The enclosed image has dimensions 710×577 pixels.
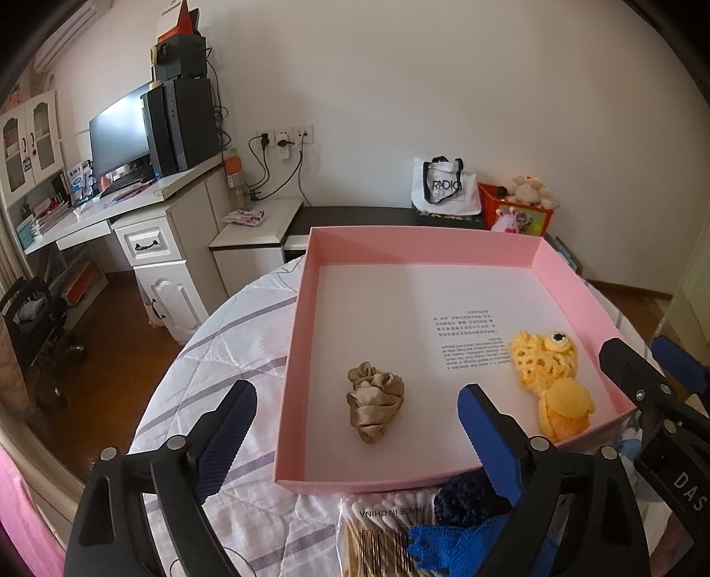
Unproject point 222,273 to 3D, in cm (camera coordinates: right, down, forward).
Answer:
(-59.9, -16.5, 110.3)

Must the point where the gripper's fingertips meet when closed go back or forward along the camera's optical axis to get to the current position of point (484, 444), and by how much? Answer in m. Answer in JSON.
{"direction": "back", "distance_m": 0.049}

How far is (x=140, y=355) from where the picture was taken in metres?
1.184

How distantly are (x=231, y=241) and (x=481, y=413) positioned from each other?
1135 millimetres

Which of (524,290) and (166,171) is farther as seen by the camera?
(166,171)

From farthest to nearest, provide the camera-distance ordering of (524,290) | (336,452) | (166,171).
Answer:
(166,171) → (524,290) → (336,452)

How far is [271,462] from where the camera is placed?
0.161 metres

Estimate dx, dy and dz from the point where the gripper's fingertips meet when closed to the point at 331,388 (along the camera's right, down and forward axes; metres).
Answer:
(-0.023, 0.022, 0.073)

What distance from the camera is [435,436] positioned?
175 mm

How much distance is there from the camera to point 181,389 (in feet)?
0.640

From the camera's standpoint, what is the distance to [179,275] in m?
0.913

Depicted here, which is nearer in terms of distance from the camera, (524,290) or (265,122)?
(524,290)

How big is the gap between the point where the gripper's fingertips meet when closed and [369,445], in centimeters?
6.8

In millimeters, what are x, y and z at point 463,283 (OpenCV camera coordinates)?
(112, -31, 295)

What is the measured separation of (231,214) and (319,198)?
0.430 meters

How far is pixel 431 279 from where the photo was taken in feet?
0.984

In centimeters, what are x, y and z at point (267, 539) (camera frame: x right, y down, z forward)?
(-5.7, 13.8, 12.2)

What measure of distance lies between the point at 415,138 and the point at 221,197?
0.898 metres

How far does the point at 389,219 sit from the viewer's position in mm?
1200

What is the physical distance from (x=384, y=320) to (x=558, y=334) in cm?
15.9

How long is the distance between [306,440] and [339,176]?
49.48 inches

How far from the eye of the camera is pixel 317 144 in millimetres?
1097

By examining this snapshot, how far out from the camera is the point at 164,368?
1.142 meters

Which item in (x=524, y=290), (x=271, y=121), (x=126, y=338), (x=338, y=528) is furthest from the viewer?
(x=126, y=338)

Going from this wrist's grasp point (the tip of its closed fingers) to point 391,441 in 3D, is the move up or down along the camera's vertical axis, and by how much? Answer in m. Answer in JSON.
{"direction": "down", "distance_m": 0.052}

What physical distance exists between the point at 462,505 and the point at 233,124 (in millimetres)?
1468

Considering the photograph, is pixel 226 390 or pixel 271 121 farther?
pixel 271 121
